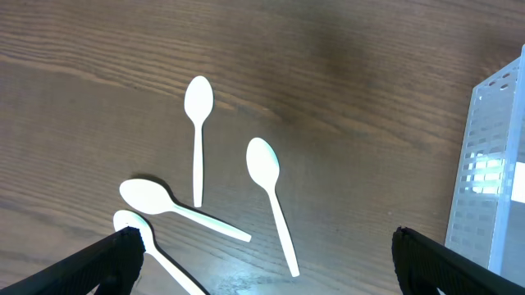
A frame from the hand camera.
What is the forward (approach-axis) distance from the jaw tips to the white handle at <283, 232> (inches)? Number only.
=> 6.6
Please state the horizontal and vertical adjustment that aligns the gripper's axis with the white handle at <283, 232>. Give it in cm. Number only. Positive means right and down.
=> 2.3, 15.6
